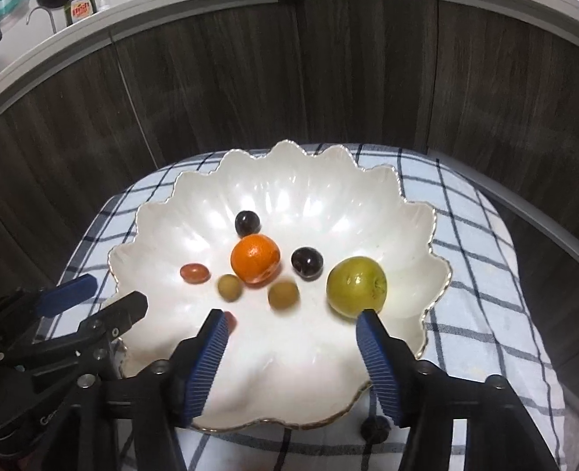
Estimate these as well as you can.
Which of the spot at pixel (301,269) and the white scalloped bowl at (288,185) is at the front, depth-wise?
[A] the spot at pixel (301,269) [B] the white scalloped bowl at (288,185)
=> [A] the spot at pixel (301,269)
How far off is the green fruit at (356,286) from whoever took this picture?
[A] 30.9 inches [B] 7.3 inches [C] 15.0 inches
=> [B] 7.3 inches
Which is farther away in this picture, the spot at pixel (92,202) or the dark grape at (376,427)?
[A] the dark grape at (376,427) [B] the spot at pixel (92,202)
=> [B] the spot at pixel (92,202)
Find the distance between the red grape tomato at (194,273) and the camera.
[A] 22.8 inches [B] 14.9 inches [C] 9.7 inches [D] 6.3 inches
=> [C] 9.7 inches
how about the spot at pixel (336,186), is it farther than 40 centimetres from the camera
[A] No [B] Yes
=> [A] No
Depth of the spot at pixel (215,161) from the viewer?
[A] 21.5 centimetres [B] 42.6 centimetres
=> [B] 42.6 centimetres
